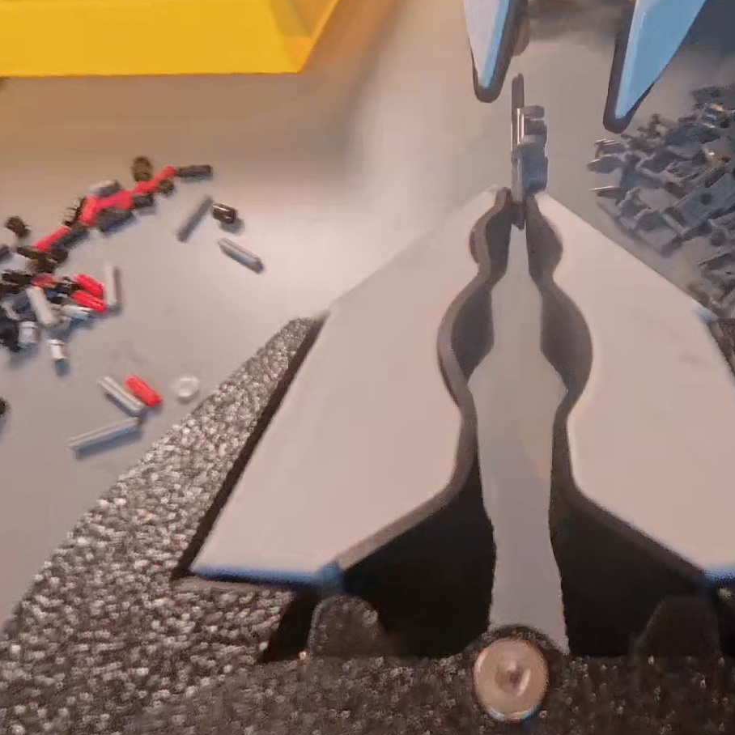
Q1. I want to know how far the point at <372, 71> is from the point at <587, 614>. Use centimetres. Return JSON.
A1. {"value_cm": 27.2}

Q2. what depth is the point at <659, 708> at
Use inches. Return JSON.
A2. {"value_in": 2.0}

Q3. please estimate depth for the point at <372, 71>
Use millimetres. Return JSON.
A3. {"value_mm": 329}

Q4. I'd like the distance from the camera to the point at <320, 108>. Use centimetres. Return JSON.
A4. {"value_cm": 32.7}

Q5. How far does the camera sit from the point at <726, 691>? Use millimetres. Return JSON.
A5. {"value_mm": 50}

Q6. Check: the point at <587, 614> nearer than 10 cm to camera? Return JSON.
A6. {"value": false}

